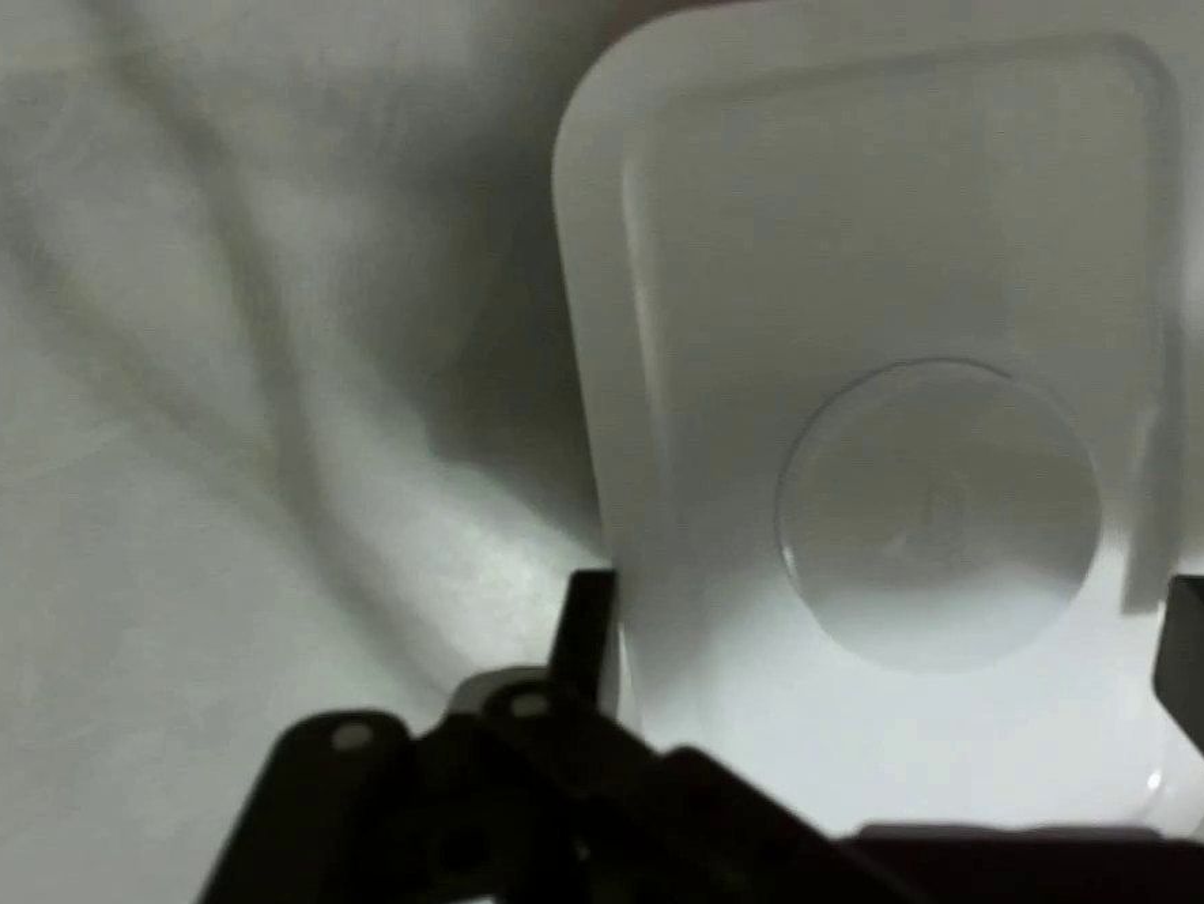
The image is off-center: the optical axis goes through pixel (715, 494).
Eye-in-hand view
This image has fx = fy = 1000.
Operator: Roughly where is the round button relative to the camera, in cm? Use x right, y down, z forward for the axes and give x, y, z.
Robot: (4.0, 0.1, 17.9)
Operator: Give three numbers, x, y, z, in cm: the position of the white lid relative to the camera, with axes x right, y down, z forward.
Robot: (3.2, -5.1, 16.9)
